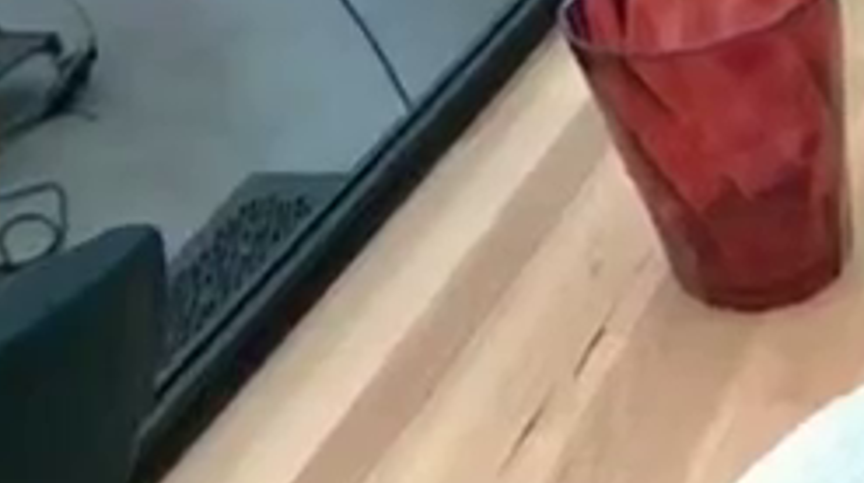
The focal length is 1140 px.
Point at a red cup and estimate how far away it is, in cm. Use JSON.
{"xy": [704, 8], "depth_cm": 41.5}
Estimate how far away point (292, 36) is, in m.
2.798
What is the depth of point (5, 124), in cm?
287.0
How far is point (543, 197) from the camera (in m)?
0.495
